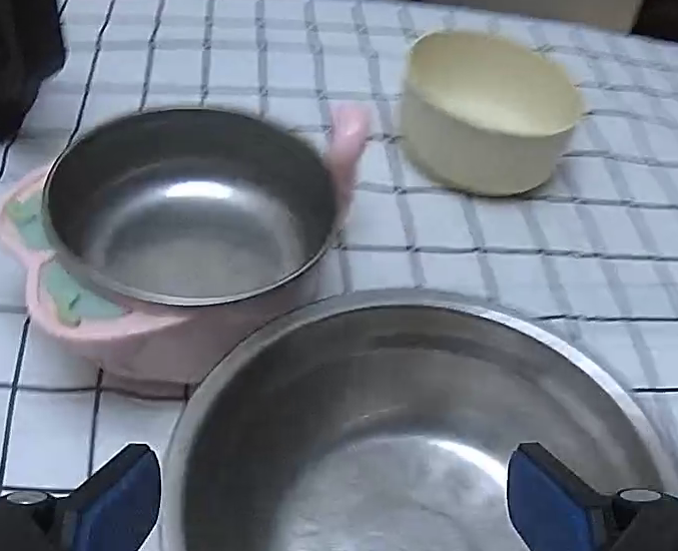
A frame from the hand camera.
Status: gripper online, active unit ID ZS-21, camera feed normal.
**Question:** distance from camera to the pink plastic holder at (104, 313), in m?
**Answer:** 0.259

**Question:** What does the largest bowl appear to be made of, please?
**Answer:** It appears to be made of metal, probably stainless steel.

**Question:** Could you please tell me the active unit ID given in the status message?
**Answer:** The active unit ID is ZS-21.

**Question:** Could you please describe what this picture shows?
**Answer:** Three bowls, including a large silver one, a pink one with a metal inside and a cream one, sit on a white checked cloth, with gripper jaws at the bottom edge of the view.

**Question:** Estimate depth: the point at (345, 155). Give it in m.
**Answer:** 0.341

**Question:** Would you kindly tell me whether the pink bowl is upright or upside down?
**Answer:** The pink bowl is upright.

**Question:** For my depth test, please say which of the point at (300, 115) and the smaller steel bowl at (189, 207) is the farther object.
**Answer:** point at (300, 115)

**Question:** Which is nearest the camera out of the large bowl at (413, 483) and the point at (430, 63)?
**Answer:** large bowl at (413, 483)

